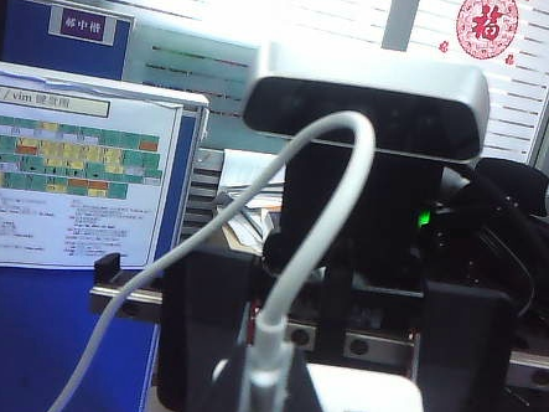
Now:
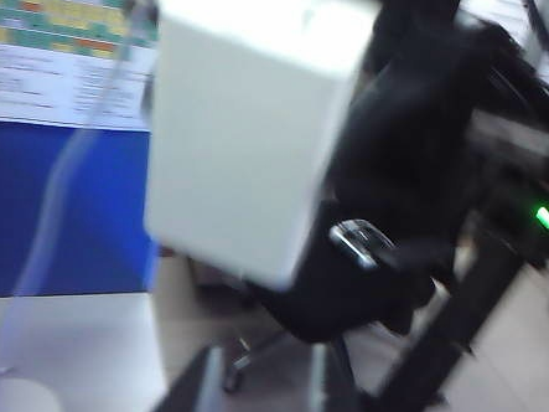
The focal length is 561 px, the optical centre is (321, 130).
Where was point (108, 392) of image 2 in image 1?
out of view
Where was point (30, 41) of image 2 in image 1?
[24, 183]
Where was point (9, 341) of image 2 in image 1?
out of view
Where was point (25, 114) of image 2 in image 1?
[15, 258]
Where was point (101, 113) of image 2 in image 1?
[93, 254]
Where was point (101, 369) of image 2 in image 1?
out of view
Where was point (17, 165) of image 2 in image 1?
[5, 312]
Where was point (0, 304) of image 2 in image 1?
out of view
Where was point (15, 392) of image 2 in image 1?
out of view
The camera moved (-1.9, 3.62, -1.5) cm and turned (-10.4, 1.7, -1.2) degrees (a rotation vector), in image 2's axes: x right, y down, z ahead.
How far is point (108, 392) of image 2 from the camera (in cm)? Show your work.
In image 1: out of view, so can't triangulate
Estimated depth ≈ 58.4 cm
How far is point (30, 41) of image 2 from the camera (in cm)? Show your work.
In image 1: (24, 183)
Lens distortion: small
Corrected for the turn = (24, 183) rotated by (10.4, -1.7, 1.2) degrees = (2, 74)
Parallax in y = 74 - 41 = 33 px
Pixels from centre = 74 - 130 = -56 px
Depth = (focal length × move down - pixels from centre × move ahead) / parallax = (561 × 3.62 - (-56) × (-1.5)) / 33 = (2030.82 - 84) / 33 = 1946.82 / 33 = 59.0 cm
